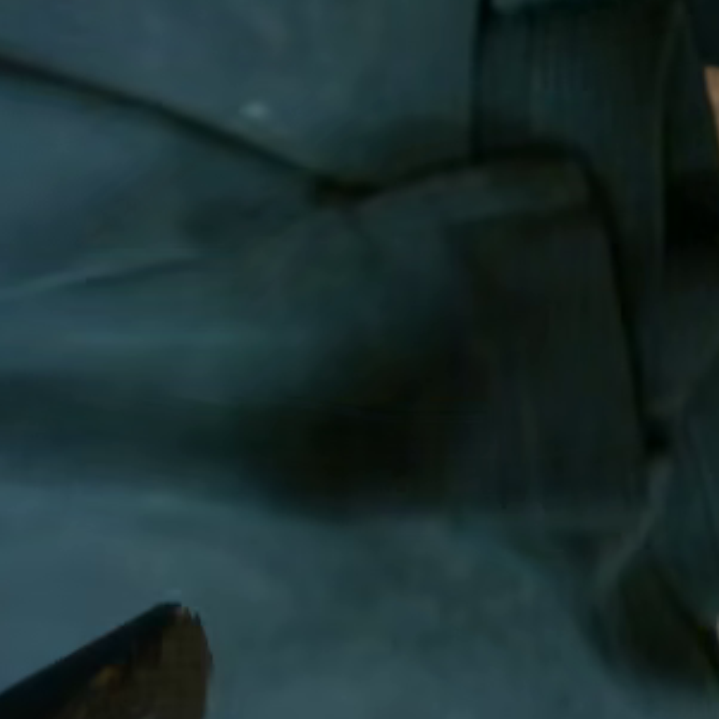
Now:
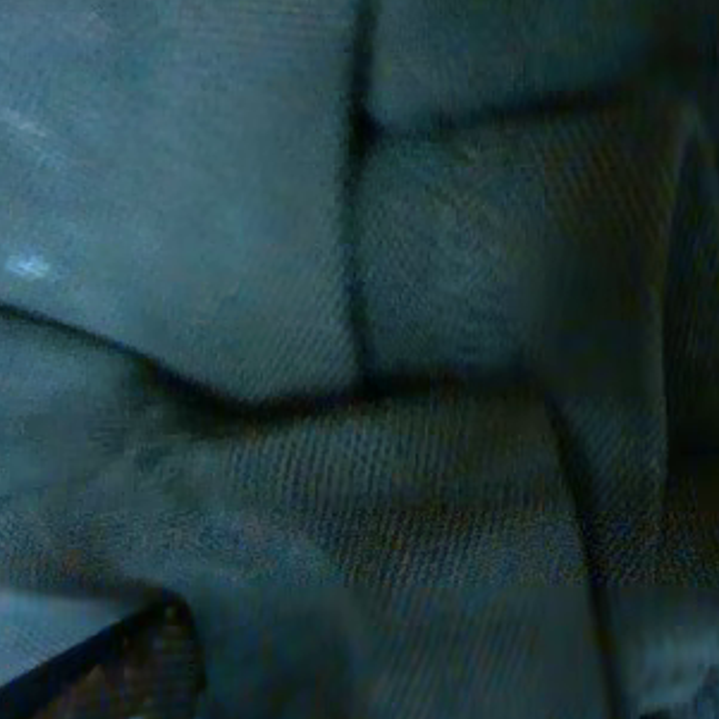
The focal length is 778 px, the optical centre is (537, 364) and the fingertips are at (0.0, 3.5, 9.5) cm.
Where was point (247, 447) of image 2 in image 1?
[398, 194]
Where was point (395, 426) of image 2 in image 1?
[492, 171]
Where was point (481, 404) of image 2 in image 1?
[546, 160]
